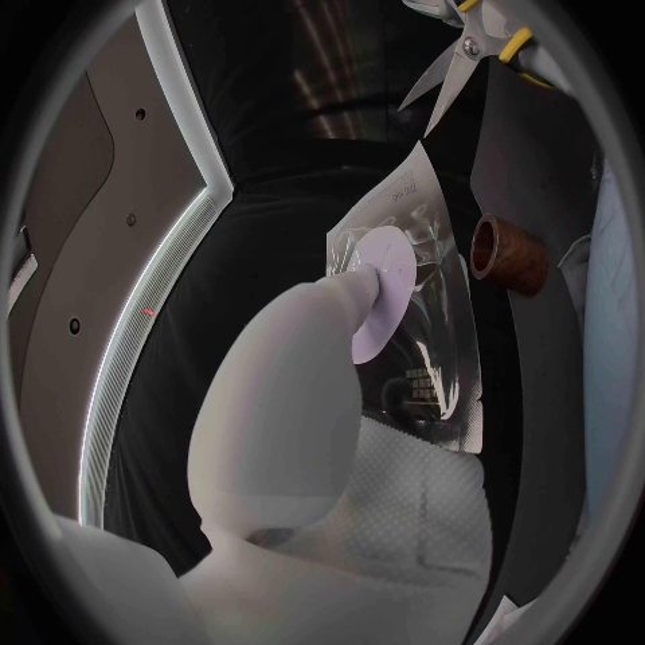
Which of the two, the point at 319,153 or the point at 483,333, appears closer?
the point at 483,333

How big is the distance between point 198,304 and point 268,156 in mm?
934

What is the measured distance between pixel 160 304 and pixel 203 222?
59.4 centimetres

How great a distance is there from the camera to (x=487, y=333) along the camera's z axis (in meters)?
0.516

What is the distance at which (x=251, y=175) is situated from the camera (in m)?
1.183

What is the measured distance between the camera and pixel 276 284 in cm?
80.3

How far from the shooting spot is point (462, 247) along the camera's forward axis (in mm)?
648

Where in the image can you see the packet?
(427,316)

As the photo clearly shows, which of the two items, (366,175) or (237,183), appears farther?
(237,183)

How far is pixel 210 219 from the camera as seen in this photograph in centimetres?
119.9

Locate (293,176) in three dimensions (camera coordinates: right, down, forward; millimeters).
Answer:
(-219, -840, 1134)

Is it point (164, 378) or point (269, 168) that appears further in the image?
point (269, 168)

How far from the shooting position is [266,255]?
0.899 metres

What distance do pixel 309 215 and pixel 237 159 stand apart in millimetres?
806

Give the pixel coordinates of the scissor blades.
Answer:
(452,74)

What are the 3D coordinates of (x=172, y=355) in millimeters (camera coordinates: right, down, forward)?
(-820, 140, 777)

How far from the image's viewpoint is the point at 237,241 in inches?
40.47

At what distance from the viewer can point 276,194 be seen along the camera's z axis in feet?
3.795

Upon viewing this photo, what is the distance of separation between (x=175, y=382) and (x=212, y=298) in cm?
40.2
